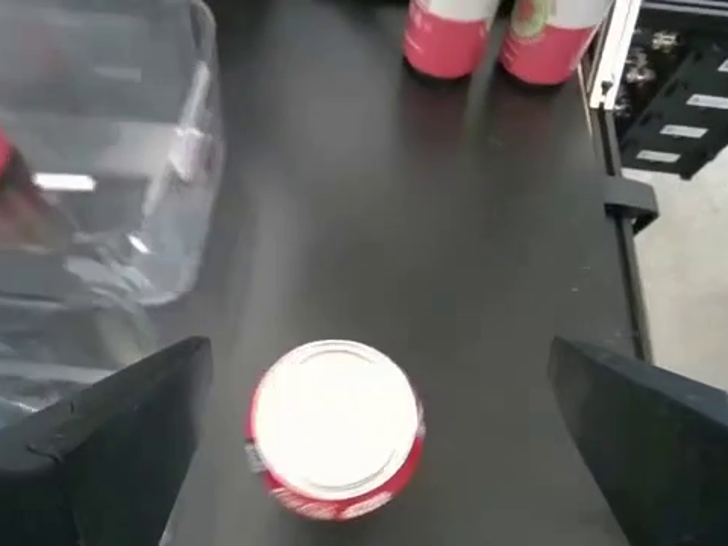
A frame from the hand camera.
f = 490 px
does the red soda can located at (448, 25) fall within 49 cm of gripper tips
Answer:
yes
